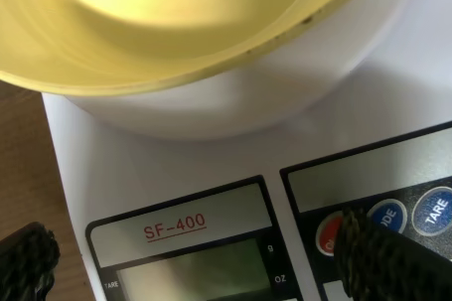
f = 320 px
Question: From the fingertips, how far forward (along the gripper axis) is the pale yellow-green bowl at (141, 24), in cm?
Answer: 3.2

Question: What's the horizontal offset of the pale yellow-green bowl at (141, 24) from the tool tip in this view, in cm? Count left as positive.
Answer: +1.5

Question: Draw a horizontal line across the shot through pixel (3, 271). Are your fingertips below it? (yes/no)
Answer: no

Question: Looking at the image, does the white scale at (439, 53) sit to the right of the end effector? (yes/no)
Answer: yes

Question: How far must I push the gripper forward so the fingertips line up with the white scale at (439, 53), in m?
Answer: 0.023

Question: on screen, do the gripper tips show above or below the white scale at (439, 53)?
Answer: below

